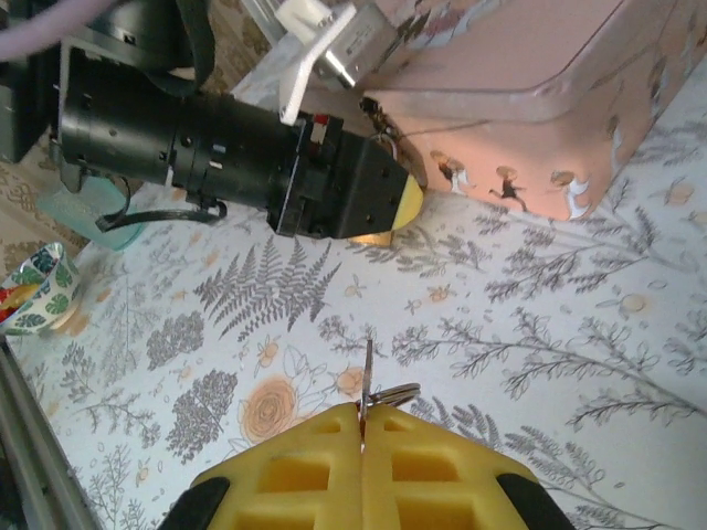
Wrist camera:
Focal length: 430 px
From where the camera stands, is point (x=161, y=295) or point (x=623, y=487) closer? point (x=623, y=487)
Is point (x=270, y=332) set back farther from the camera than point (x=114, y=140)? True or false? True
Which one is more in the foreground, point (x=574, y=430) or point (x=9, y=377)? point (x=574, y=430)
